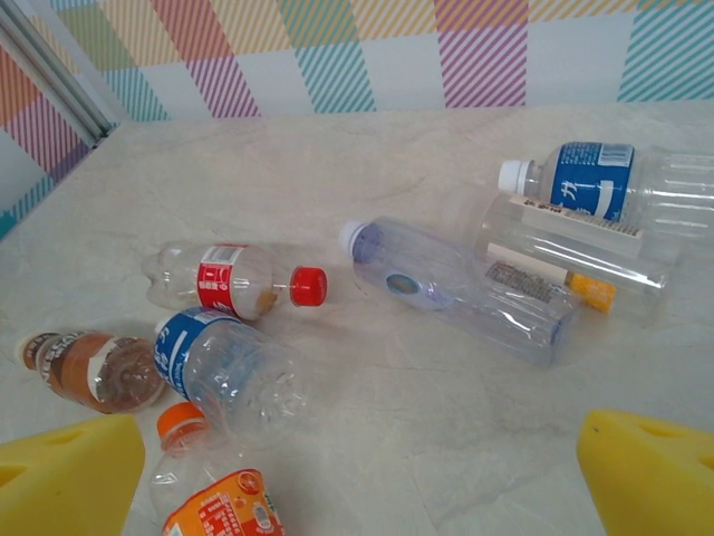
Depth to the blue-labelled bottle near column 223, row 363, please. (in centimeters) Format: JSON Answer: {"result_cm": 26.8}
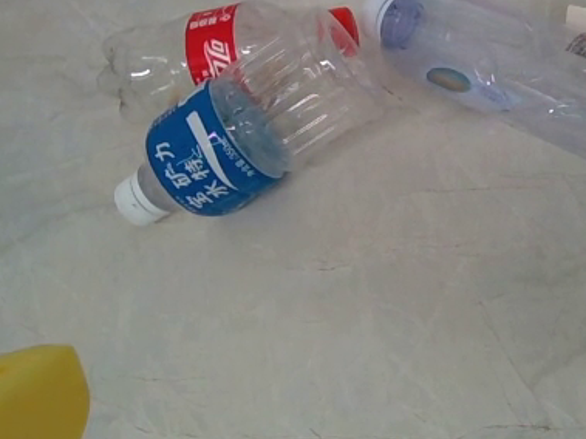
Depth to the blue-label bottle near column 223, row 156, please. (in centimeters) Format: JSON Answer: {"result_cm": 30.5}
